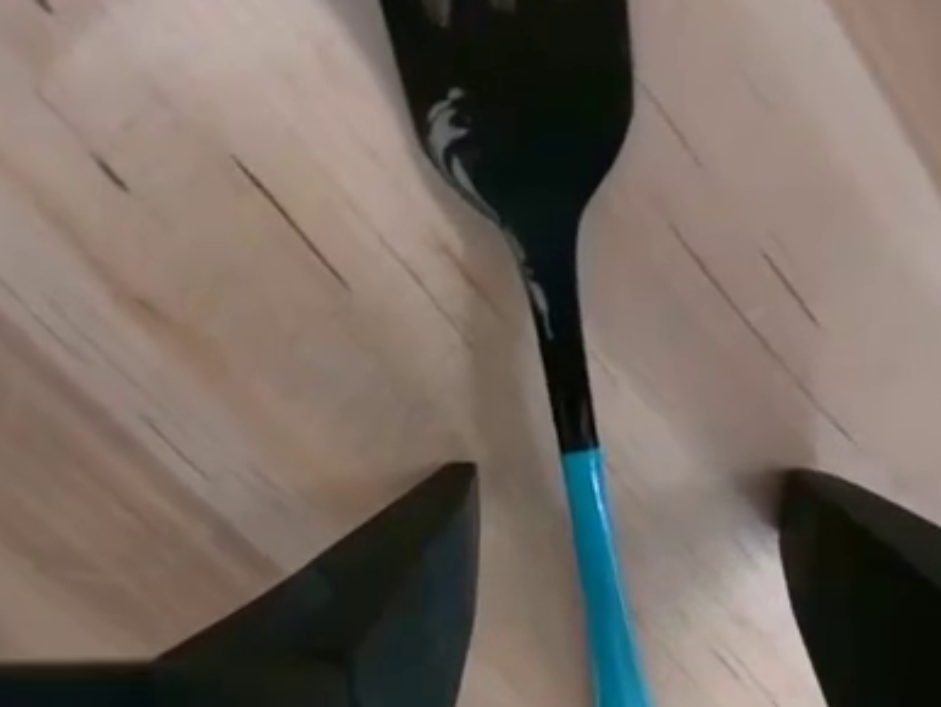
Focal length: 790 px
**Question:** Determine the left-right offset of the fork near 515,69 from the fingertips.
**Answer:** 1.4 cm left

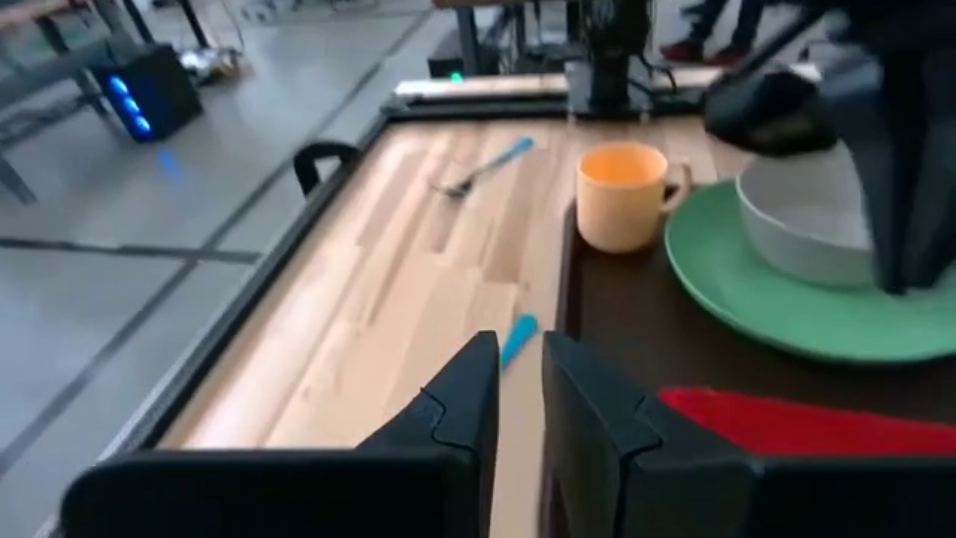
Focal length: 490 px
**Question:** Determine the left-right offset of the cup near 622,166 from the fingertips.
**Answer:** 13.5 cm right

